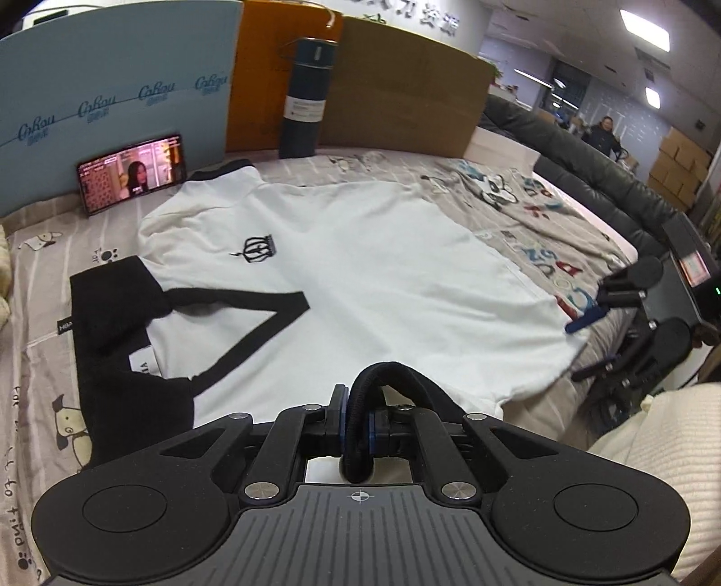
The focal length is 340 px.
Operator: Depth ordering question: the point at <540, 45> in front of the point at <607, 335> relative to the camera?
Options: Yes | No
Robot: No
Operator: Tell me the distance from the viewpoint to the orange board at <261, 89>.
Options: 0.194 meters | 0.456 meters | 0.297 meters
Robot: 0.456 meters
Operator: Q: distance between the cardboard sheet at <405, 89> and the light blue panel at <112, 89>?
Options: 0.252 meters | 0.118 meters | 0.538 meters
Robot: 0.538 meters
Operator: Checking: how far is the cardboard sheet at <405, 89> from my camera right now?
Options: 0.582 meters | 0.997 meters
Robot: 0.582 meters
